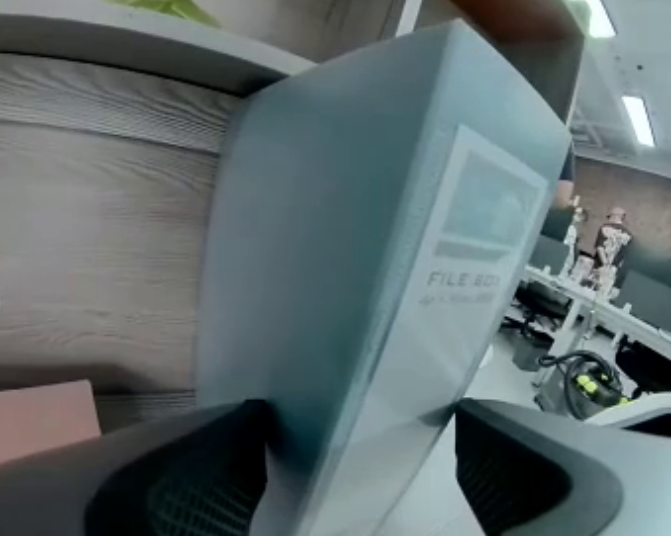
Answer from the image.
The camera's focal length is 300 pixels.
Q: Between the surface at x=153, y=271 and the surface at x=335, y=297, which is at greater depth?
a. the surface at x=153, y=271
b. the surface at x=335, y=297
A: a
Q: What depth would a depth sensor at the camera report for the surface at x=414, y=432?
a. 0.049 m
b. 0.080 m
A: b
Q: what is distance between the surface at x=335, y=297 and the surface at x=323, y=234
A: 0.016 m
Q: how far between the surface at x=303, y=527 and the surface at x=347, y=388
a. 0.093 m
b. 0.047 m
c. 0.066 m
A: c
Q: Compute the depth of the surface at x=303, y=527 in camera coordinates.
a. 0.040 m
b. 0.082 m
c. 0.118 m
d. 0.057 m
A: b
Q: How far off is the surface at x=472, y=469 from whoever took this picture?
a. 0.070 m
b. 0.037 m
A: a
